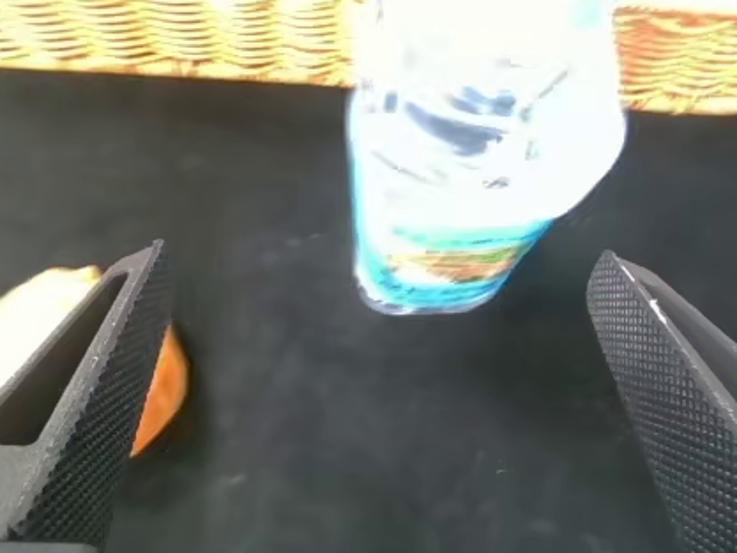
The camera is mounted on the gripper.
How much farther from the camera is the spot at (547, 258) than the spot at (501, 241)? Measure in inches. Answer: 4 in.
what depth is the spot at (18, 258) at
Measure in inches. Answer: 10 in.
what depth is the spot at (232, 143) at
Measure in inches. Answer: 10 in.
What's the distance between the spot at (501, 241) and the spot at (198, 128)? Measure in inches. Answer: 7 in.
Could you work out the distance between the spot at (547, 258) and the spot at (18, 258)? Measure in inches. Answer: 9 in.
